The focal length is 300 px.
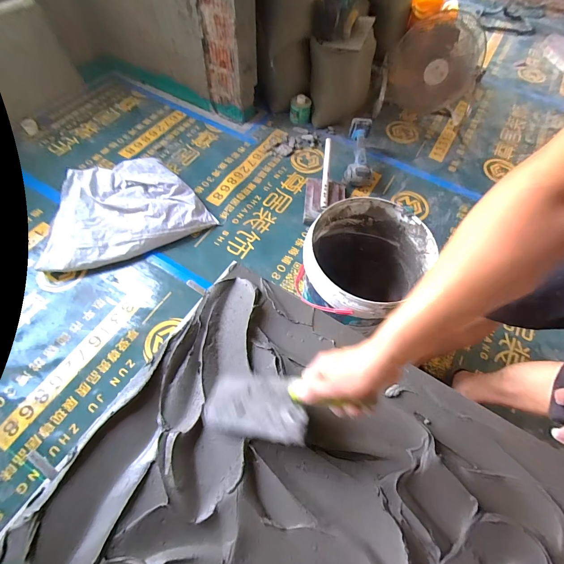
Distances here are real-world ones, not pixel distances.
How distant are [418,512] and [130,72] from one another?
1.977 metres

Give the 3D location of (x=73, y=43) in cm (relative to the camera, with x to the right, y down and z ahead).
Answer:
(-96.9, -111.1, 137.9)

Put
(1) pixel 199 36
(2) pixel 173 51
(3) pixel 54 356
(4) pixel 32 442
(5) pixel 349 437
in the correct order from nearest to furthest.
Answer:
1. (5) pixel 349 437
2. (4) pixel 32 442
3. (3) pixel 54 356
4. (1) pixel 199 36
5. (2) pixel 173 51

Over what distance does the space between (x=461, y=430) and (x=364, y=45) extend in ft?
4.731

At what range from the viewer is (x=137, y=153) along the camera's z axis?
4.180ft

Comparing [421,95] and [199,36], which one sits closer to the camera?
[199,36]

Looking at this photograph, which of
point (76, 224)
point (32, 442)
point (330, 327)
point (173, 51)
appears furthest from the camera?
point (173, 51)

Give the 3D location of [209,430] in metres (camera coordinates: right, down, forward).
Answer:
(-0.120, 0.247, 0.492)

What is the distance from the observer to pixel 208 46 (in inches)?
47.20

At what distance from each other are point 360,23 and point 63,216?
143.0cm

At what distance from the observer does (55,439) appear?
30.99 inches

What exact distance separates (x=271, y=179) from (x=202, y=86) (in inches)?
22.70

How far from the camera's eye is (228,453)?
481mm

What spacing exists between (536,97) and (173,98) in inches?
77.72

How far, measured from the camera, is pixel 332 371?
0.372 metres

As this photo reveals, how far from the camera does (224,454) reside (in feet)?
1.574

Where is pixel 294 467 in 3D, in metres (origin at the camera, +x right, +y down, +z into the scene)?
(0.020, 0.300, 0.478)

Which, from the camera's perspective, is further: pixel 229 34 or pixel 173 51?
pixel 173 51

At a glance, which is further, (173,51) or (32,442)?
(173,51)

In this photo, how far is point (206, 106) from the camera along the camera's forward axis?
142.2cm

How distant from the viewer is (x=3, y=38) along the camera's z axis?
1.255m

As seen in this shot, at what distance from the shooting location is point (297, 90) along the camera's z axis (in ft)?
4.633

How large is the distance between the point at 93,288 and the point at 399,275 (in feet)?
3.207
